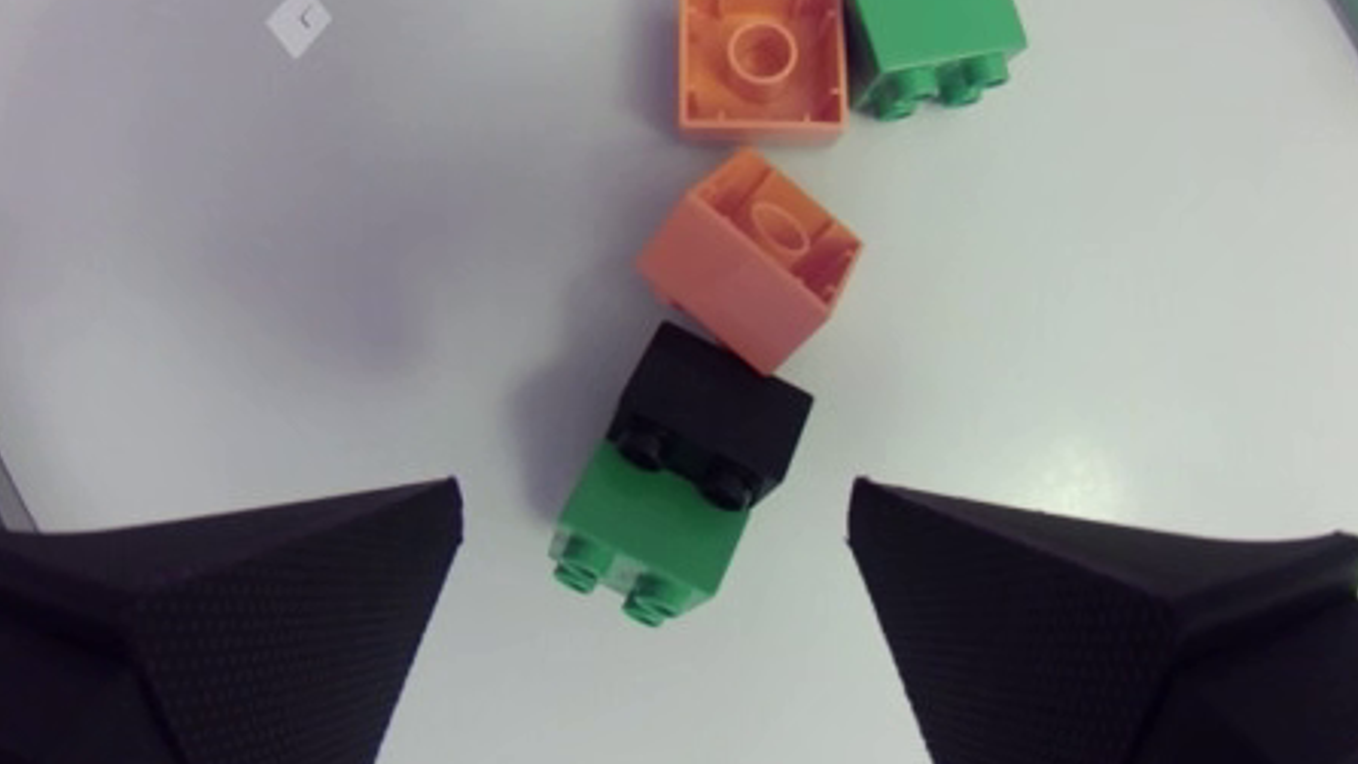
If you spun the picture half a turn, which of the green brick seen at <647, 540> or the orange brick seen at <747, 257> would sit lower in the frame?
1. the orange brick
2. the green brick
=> 1
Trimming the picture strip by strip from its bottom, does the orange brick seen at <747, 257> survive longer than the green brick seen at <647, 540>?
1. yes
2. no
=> 1
